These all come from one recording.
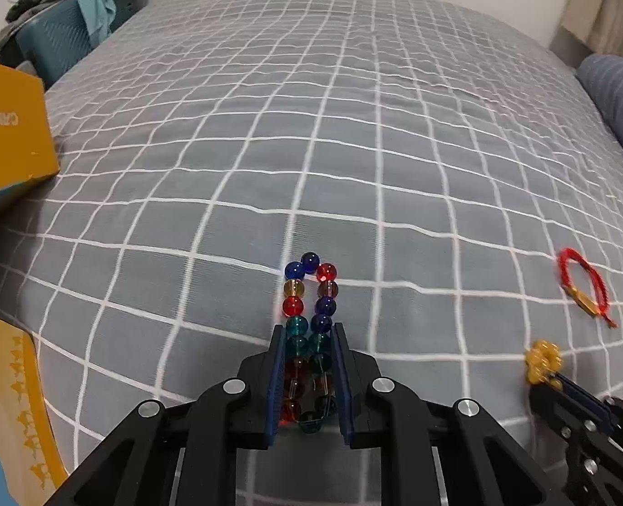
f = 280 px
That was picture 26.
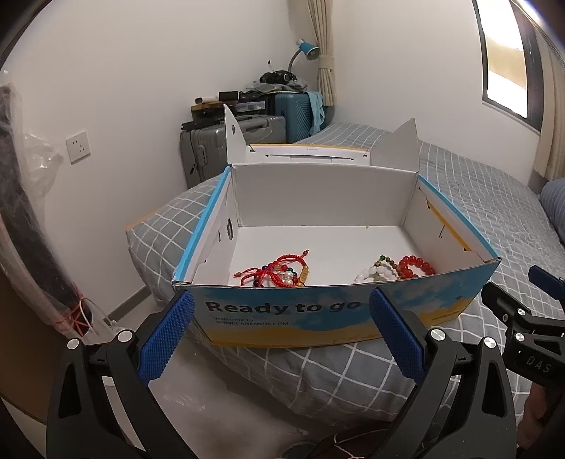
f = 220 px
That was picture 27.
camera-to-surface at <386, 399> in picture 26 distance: 0.07 m
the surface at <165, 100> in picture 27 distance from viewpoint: 0.67 m
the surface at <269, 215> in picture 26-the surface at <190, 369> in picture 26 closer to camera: the surface at <190, 369> in picture 26
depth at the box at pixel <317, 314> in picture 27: 0.17 m
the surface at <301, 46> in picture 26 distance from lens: 0.33 m
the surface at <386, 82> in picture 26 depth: 0.27 m
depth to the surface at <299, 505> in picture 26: 0.08 m
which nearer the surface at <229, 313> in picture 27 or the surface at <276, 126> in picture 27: the surface at <229, 313> in picture 27
